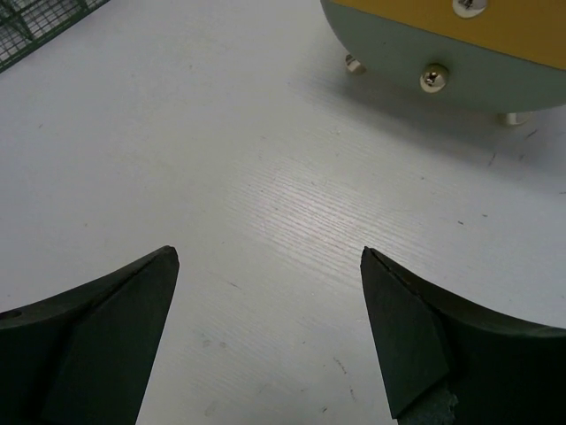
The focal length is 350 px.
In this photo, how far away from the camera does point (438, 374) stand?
78 millimetres

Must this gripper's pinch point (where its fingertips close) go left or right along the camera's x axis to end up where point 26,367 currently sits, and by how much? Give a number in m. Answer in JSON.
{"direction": "left", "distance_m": 0.041}

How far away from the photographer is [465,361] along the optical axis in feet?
0.22

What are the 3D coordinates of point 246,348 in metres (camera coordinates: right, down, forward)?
(-0.032, 0.113, 0.299)

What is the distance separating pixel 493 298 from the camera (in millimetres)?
276

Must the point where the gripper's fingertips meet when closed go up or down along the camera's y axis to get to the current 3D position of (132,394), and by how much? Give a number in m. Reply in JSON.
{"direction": "down", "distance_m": 0.038}

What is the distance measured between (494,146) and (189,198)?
29.3 centimetres

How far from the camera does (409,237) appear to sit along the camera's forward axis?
304 millimetres

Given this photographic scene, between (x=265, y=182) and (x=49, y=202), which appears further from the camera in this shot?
(x=49, y=202)

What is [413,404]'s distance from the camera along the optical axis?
92 mm

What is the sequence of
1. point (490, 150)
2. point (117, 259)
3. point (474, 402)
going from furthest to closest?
1. point (117, 259)
2. point (490, 150)
3. point (474, 402)

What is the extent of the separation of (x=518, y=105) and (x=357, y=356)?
0.783 ft

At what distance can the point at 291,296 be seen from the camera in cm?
30.5

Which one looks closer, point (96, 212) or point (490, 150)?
point (490, 150)

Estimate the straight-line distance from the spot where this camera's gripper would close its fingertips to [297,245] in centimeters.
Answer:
16.9

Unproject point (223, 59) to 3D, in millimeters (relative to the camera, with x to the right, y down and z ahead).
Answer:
(-67, -177, 386)

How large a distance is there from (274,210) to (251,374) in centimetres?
14.6

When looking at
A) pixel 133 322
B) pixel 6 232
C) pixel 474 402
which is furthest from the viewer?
pixel 6 232

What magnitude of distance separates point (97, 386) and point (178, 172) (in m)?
0.29

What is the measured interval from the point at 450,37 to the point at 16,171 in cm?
44.9

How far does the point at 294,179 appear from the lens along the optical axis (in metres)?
0.34

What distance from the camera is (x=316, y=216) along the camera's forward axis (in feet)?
1.06

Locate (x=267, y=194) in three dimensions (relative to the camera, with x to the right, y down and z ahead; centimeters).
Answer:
(-1.5, -2.3, 33.5)

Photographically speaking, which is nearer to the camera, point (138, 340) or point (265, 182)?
point (138, 340)

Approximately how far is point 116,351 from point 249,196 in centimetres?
24.8

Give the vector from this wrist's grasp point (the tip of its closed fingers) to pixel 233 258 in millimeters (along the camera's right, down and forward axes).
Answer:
(-39, 22, 173)

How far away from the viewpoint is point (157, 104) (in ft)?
1.25
